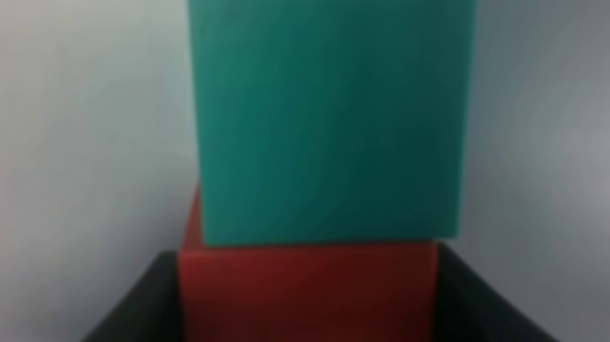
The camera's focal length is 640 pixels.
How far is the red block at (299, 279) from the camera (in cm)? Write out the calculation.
Real size ≈ 4.2 cm
Endpoints: (179, 279), (436, 279)
Apparent size = 436 - 179 = 257 px
Distance from the camera = focal length × real size / apparent size = 640 × 4.2 / 257 = 10.5 cm
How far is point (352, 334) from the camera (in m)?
0.11
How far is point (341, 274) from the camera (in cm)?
10.3
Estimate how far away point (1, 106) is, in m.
0.12
